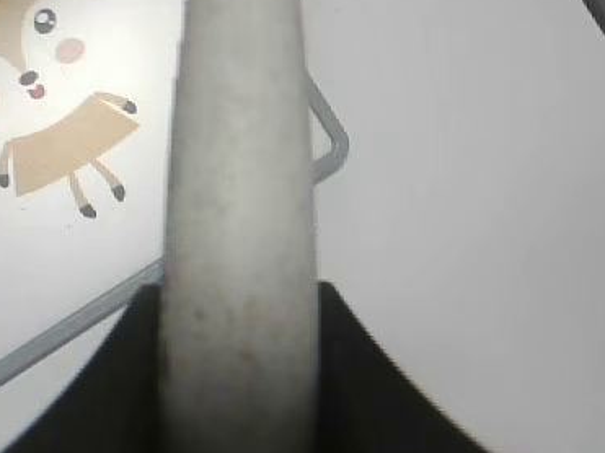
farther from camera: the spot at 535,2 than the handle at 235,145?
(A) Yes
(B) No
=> (A) Yes
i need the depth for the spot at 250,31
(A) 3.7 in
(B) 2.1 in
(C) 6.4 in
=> (A) 3.7 in
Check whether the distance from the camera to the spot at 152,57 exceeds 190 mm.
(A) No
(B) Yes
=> (B) Yes
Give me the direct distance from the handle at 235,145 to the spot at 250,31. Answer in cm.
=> 1.5 cm
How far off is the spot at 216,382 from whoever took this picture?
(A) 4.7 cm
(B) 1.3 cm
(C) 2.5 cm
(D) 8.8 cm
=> (D) 8.8 cm
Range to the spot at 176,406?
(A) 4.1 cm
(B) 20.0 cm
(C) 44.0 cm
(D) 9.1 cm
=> (D) 9.1 cm
